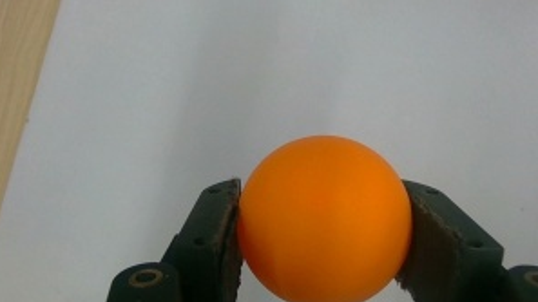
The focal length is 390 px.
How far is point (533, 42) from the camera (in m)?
0.249
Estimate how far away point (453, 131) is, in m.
0.254
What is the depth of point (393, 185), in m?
0.079
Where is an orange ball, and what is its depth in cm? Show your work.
Location: (325, 210)
Edge pixels: (238, 222), (412, 222)
Apparent size = 412 - 238 = 174 px
Physical size ≈ 3.5 cm
Depth = focal length * physical size / apparent size = 390 * 3.5 / 174 = 7.8 cm
